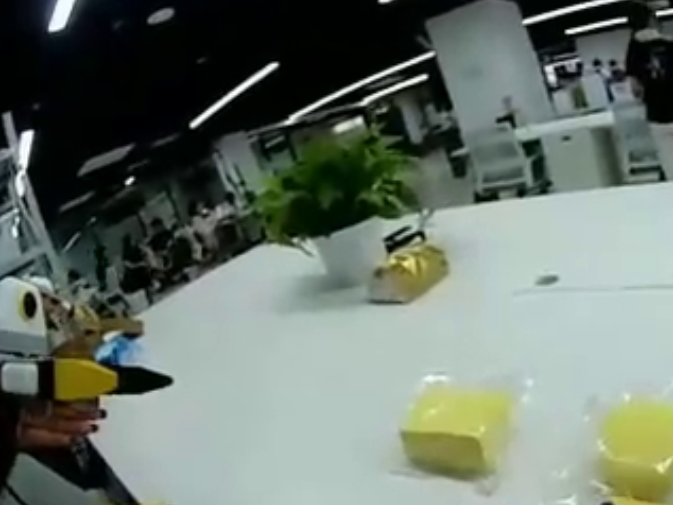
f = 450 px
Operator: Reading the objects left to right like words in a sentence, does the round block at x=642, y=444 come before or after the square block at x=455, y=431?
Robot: after
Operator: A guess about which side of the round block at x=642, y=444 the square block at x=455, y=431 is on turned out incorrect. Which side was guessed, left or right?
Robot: right
